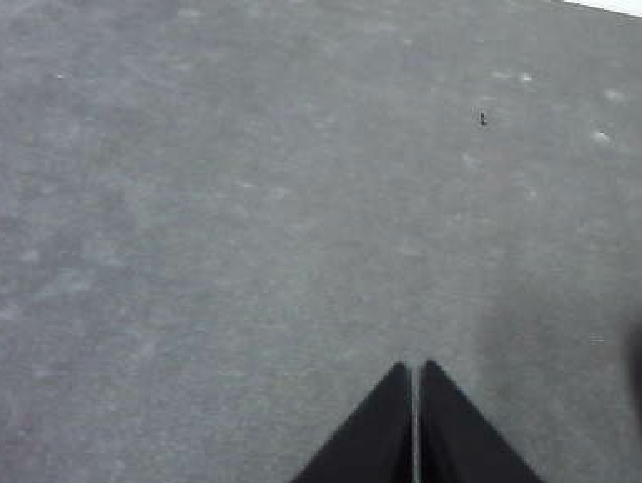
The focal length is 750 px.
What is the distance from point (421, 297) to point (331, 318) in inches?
1.69

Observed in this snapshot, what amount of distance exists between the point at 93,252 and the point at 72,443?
9.7 cm

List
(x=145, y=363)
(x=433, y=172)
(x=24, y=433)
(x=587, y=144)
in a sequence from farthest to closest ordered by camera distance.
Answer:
(x=587, y=144)
(x=433, y=172)
(x=145, y=363)
(x=24, y=433)

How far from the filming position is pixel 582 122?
0.490m

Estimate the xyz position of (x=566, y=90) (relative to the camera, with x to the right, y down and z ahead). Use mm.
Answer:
(178, -110, 529)

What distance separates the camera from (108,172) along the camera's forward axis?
37.9 centimetres

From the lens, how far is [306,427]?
10.60 inches

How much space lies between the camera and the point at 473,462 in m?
0.092

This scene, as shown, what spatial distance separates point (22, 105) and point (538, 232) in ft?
0.910

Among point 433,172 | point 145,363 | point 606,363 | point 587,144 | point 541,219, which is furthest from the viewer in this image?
point 587,144

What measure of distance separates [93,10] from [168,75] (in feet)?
0.332

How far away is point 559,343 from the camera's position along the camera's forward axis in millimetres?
316

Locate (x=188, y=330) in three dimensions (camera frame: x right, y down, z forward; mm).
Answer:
(-50, 34, 301)

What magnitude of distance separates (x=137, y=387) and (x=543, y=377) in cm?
15.3

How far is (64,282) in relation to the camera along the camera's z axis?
0.315 metres

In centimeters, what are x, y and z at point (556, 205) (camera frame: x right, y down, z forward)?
(12.9, -1.9, 40.4)

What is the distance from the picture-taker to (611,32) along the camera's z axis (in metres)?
0.650

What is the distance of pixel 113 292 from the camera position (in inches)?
12.34

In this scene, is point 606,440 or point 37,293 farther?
point 37,293

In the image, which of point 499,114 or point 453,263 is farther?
point 499,114

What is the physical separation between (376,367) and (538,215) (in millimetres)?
150

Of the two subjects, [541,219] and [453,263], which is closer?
[453,263]

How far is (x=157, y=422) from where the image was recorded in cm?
26.6
